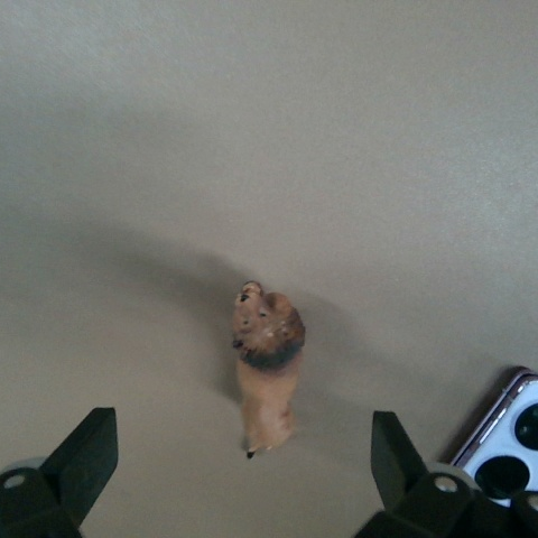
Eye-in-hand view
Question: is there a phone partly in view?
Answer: yes, part of a phone shows at the right edge.

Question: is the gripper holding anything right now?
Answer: no, its jaws are open and nothing is held between them.

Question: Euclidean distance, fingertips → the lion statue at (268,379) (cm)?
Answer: 3.5

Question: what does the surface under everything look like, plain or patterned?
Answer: plain, smooth beige-grey

